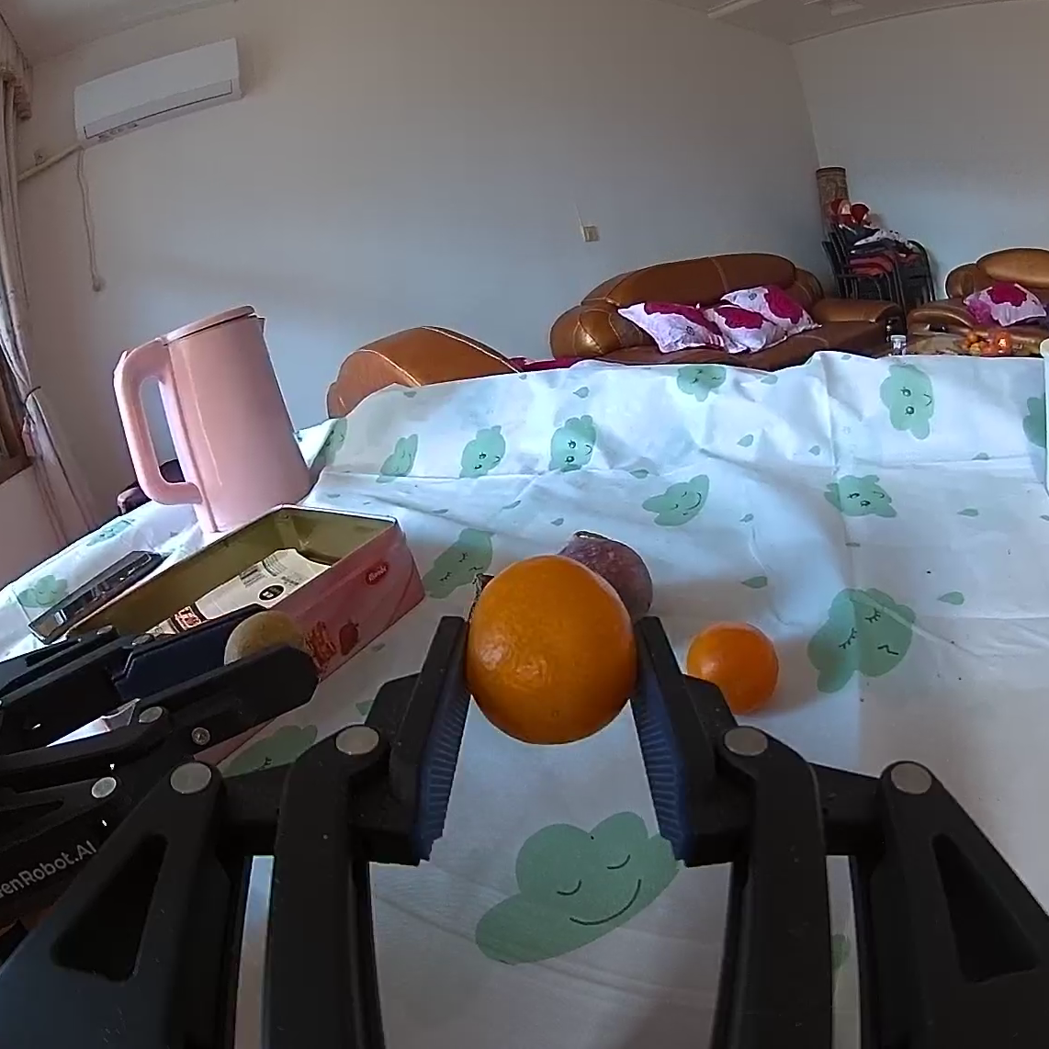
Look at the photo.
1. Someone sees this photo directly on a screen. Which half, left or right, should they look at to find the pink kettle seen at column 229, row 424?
left
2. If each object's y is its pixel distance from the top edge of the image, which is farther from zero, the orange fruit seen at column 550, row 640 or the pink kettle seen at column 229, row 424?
the orange fruit
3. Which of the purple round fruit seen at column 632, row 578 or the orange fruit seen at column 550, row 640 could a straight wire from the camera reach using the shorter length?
the orange fruit
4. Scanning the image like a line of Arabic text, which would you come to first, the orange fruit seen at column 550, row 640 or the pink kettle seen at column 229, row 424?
the orange fruit
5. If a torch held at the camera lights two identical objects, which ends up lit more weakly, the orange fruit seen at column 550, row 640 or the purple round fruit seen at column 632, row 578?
the purple round fruit
